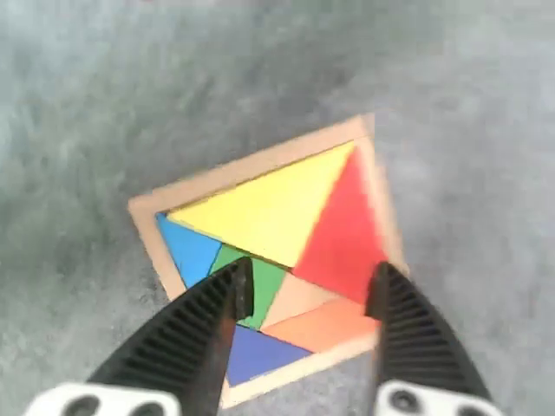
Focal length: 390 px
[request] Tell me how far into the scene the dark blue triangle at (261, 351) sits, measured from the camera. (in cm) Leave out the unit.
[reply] 21
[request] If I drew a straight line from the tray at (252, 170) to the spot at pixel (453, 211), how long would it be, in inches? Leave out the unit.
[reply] 5
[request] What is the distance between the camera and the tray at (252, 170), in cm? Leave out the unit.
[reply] 19
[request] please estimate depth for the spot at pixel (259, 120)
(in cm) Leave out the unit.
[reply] 19
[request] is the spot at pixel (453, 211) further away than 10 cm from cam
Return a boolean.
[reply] true
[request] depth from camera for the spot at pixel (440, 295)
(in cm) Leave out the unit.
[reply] 23
